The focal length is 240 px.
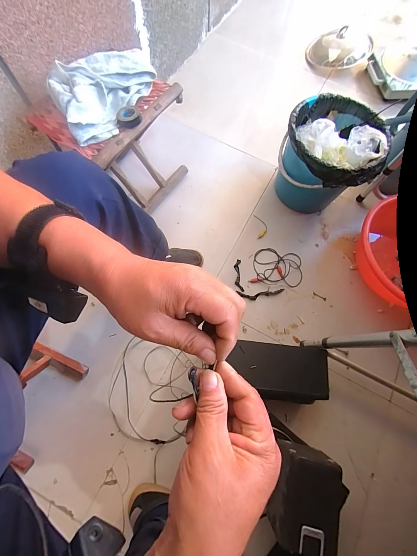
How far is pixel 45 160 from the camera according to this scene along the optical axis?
0.29m

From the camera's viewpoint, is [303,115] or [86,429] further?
[303,115]

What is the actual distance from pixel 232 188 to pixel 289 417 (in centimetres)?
75.1

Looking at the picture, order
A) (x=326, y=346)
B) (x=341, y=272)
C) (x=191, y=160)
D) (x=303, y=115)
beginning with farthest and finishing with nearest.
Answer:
(x=191, y=160)
(x=341, y=272)
(x=303, y=115)
(x=326, y=346)

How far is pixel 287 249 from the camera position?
0.81 meters

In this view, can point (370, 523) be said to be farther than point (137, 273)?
Yes

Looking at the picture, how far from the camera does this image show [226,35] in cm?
109.7

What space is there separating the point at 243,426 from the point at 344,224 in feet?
2.77

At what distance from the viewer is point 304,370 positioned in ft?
2.41

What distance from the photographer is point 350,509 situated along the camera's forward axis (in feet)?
2.04

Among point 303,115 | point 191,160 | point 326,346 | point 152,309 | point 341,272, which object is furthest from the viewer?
point 191,160

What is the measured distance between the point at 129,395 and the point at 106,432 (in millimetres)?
100

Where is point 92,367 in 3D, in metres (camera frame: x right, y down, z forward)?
(-0.321, 0.247, 0.677)

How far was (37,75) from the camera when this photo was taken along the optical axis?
23.62 inches

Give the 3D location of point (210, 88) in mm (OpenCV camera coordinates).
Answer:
(7, -795, 1025)

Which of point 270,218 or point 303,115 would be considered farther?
point 270,218

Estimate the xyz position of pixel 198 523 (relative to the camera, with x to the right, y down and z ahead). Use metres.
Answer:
(-0.006, 0.154, 0.153)

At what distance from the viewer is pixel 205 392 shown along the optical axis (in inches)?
7.83

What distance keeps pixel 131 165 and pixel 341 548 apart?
1258 mm

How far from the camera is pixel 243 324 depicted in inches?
29.04

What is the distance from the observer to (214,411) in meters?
0.19

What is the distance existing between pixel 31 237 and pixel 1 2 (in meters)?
0.63

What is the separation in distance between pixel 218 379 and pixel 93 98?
660mm
